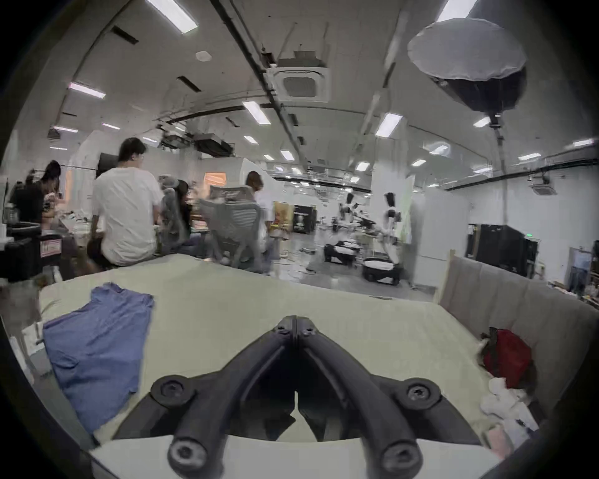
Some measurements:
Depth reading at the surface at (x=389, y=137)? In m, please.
4.94 m
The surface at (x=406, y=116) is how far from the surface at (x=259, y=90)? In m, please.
4.68 m
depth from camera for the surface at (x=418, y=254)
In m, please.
2.58 m
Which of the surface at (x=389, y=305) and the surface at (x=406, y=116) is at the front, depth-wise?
The surface at (x=389, y=305)
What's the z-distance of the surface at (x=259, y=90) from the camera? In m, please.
3.53 m
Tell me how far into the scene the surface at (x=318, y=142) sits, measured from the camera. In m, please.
6.93 m
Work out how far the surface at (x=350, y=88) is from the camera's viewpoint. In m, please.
3.68 m
